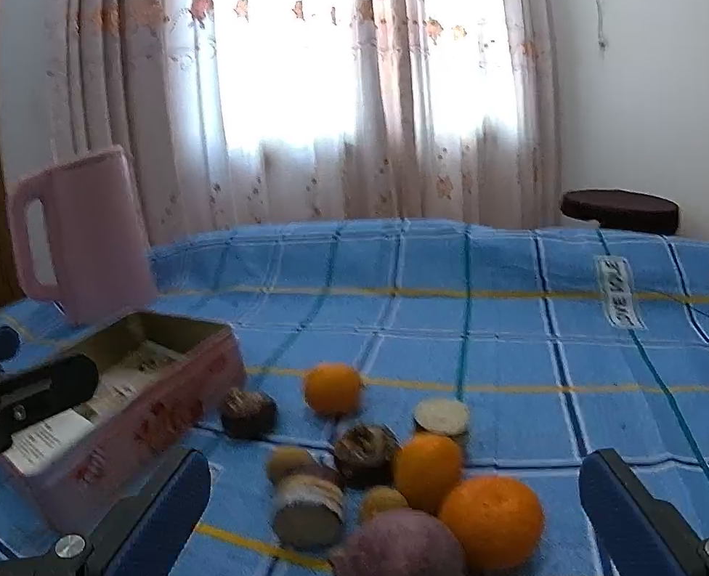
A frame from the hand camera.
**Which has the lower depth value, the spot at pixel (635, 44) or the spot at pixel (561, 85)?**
the spot at pixel (635, 44)

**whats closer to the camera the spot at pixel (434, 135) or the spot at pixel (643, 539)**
the spot at pixel (643, 539)

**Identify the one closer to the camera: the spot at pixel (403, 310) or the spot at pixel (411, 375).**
the spot at pixel (411, 375)

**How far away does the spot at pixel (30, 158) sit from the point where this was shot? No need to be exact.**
approx. 0.87m

